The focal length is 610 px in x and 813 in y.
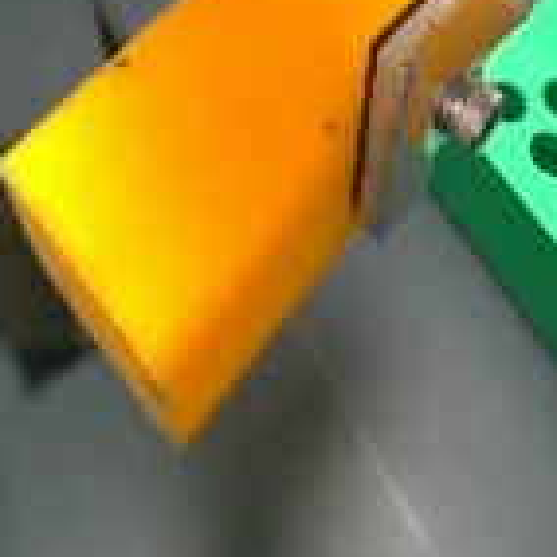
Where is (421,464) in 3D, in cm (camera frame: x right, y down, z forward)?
(6.8, 6.6, 29.8)

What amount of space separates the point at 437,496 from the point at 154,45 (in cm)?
21.8

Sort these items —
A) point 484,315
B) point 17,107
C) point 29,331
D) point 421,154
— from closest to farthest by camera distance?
point 421,154 → point 29,331 → point 484,315 → point 17,107

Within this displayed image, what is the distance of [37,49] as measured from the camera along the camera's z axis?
1.309 feet

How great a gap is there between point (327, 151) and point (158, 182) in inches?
1.40

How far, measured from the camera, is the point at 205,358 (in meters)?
0.12

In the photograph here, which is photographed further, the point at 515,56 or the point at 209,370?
the point at 515,56

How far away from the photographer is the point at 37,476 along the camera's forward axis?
0.958ft

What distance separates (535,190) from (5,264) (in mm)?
263

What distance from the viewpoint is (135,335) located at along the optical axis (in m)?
0.11

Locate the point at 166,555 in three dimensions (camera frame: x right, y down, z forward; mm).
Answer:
(-50, 93, 280)

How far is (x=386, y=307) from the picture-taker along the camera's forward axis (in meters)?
0.33

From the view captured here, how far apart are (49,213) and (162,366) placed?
35 millimetres

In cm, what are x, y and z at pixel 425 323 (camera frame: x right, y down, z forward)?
(7.8, 1.8, 32.7)

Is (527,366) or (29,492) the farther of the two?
(527,366)

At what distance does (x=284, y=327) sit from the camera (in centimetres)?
32.4

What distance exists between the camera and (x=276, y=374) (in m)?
0.31

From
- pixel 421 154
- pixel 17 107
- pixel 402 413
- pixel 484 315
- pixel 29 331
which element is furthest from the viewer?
pixel 17 107

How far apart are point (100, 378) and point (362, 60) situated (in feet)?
0.72

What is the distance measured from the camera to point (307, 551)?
28.2 centimetres

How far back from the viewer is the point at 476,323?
0.33 meters

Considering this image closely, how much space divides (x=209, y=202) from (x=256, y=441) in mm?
191

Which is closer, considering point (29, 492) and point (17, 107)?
point (29, 492)
